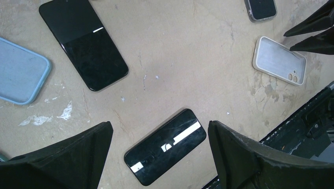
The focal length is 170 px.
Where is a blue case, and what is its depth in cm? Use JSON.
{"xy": [20, 76], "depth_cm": 23.8}
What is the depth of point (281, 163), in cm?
5.7
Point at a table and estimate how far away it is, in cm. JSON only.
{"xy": [159, 124], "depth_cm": 30.4}
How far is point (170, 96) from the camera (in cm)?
31.1
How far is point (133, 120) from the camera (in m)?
0.29
